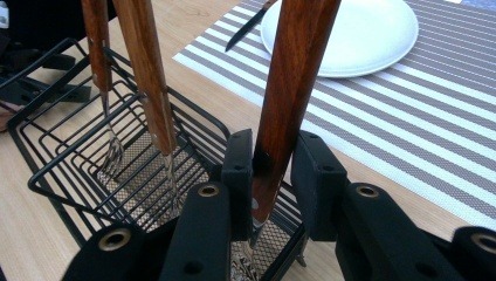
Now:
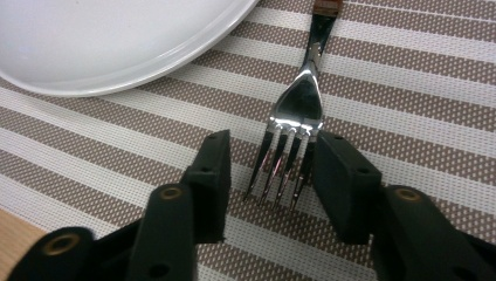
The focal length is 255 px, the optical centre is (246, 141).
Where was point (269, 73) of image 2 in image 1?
[397, 89]
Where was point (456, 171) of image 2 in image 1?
[477, 141]
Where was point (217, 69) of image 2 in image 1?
[372, 82]
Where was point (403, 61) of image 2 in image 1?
[462, 98]
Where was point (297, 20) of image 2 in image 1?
[414, 72]
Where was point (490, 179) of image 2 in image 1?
[492, 147]
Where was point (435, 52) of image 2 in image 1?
[479, 98]
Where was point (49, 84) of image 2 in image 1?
hidden
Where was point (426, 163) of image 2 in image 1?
[464, 136]
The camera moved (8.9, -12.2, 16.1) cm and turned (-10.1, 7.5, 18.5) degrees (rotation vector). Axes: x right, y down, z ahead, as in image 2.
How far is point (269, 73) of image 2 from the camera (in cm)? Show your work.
Same point in image 1: (397, 89)
Lens distortion: small
Without the rotation = (397, 89) rotated by (10.1, -7.5, -18.5) degrees = (333, 4)
Shift in y = 4 - 73 = -69 px
Pixels from centre = 4 - 141 = -137 px
Depth = (focal length · move down - pixels from centre · move ahead) / shift = (255 · (-12.2) - (-137) · 16.1) / (-69) = (-3111 - (-2205.7)) / (-69) = -905.3 / (-69) = 13.1 cm
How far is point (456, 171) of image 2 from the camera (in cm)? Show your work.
Same point in image 1: (477, 141)
Lens distortion: small
Without the rotation = (477, 141) rotated by (10.1, -7.5, -18.5) degrees = (412, 34)
Shift in y = 34 - 171 = -137 px
Pixels from centre = 34 - 141 = -107 px
Depth = (focal length · move down - pixels from centre · move ahead) / shift = (255 · (-12.2) - (-107) · 16.1) / (-137) = (-3111 - (-1722.7)) / (-137) = -1388.3 / (-137) = 10.1 cm
